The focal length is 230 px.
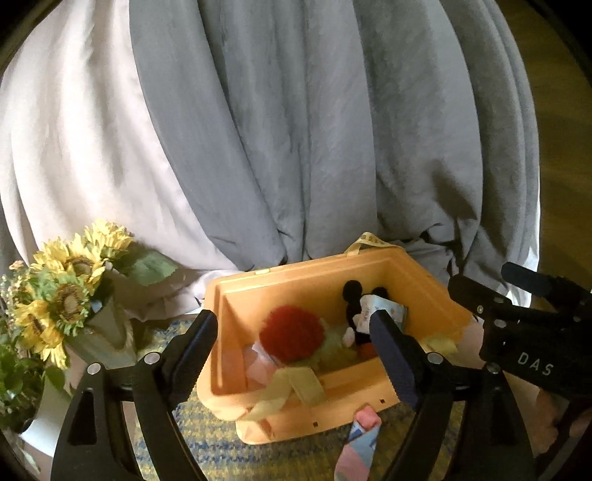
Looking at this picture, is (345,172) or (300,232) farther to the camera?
(300,232)

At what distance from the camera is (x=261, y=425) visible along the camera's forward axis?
184 mm

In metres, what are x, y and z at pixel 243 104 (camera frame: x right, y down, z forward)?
(-0.068, -0.199, 0.256)

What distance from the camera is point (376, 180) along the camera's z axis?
41.0 cm

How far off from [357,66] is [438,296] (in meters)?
0.320

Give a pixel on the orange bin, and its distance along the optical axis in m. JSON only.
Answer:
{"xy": [373, 397], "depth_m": 0.238}

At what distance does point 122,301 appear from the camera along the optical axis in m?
0.392

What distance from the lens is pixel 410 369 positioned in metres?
0.065

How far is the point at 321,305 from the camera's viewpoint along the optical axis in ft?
1.122

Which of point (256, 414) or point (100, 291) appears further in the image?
point (100, 291)

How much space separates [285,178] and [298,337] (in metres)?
0.224

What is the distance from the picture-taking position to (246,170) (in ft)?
0.986

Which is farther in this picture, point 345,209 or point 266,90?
point 345,209

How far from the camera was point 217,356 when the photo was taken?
0.203 meters

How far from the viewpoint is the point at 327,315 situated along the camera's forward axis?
0.353m

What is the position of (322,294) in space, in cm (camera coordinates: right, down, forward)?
(4.4, 6.5, 33.4)

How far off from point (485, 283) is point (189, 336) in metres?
0.489

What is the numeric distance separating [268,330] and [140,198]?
0.301 m
